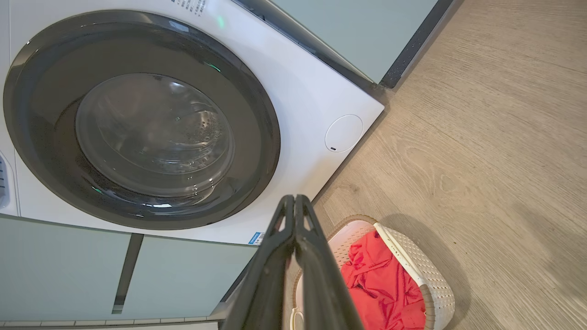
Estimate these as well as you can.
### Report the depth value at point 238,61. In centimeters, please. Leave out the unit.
40.3

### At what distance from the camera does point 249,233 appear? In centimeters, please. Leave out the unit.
75.1

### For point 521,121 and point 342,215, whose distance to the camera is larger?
point 342,215

